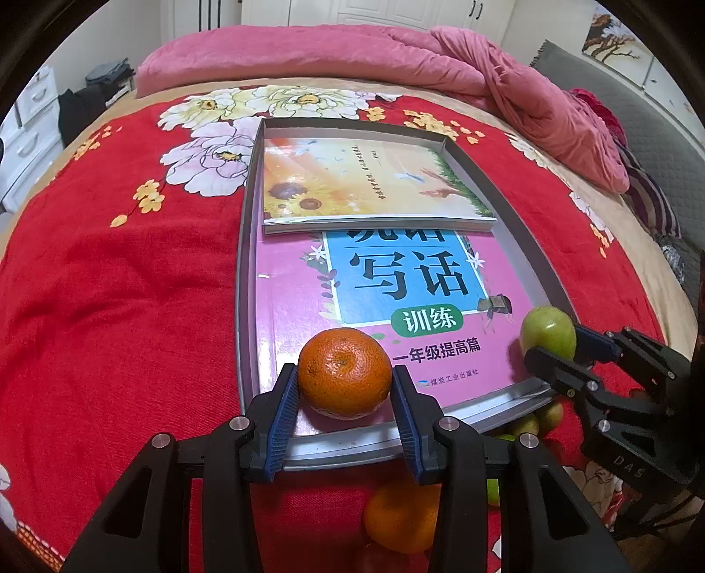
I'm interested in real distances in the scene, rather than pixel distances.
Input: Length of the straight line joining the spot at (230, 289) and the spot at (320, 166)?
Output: 14 cm
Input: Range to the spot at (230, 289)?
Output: It's roughly 15 cm from the lens.
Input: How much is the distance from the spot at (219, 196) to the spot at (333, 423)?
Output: Estimated: 18 cm.
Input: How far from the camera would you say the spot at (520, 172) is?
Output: It's roughly 30 cm from the lens.
